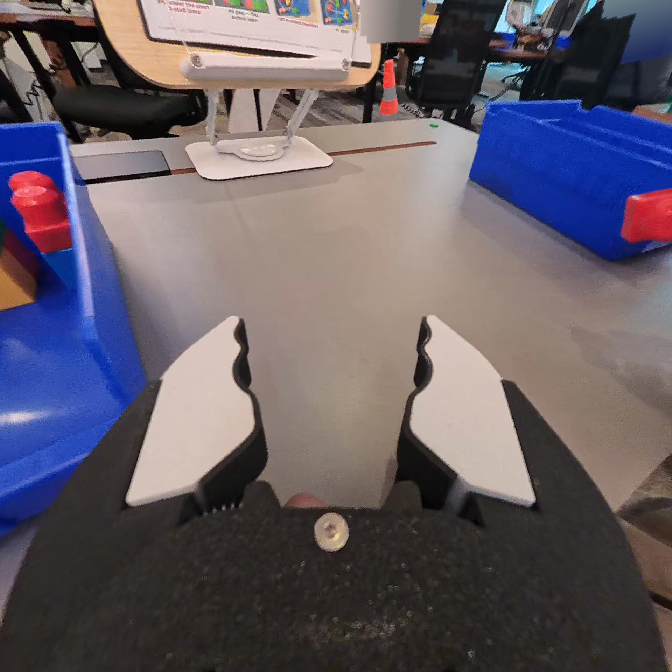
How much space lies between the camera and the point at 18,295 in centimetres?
23.1

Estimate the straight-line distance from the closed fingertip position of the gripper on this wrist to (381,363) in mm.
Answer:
98

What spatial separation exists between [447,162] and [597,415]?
1.687 ft

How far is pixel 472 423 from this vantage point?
7.3 cm

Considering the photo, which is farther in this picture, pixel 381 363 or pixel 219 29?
pixel 219 29

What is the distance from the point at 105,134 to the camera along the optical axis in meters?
2.420

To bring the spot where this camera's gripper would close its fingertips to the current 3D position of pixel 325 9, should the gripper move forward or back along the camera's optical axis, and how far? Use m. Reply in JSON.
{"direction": "forward", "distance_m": 0.220}

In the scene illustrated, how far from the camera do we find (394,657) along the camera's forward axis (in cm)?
3.7

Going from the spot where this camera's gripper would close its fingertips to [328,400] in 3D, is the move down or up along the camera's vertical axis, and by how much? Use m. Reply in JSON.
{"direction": "down", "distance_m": 0.056}

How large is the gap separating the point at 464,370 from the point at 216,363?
81 mm

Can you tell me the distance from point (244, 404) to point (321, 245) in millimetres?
282

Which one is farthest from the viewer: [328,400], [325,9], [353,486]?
[325,9]

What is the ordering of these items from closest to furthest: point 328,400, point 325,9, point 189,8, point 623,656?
point 623,656, point 328,400, point 189,8, point 325,9

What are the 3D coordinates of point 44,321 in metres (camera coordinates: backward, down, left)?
(-0.231, -0.012, 0.238)

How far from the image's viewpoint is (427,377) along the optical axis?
0.091 meters

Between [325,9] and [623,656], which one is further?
[325,9]

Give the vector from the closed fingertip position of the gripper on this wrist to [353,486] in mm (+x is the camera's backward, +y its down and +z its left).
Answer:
(-25, 99, -11)

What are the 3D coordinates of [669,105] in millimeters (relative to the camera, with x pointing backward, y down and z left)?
(-1123, -916, -1329)

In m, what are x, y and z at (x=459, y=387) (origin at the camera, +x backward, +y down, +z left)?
(-0.084, 0.016, -0.037)

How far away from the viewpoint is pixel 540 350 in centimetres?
24.8

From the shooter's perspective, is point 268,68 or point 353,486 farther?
point 268,68

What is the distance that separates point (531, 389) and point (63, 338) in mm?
369

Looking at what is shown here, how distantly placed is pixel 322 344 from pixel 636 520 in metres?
0.287

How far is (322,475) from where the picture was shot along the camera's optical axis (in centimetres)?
17.1

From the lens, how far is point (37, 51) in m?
2.438

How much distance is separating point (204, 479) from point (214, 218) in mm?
365

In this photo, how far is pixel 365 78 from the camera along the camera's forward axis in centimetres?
41.2
